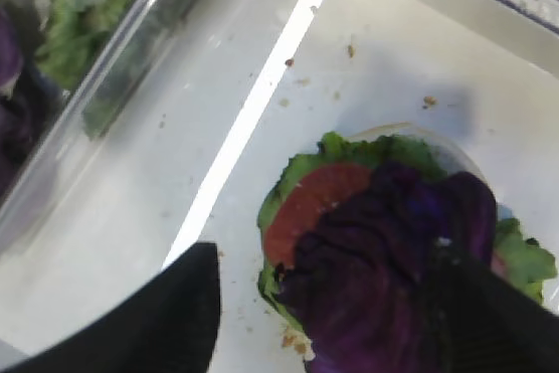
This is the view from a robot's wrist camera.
Question: Quick one: fingertip distance to the tomato slice @ (314, 205)?
(A) 4 centimeters
(B) 7 centimeters
Answer: (B)

Question: Quick one: fingertip distance to the cabbage @ (390, 286)?
(A) 7 centimeters
(B) 10 centimeters
(C) 3 centimeters
(D) 5 centimeters
Answer: (D)

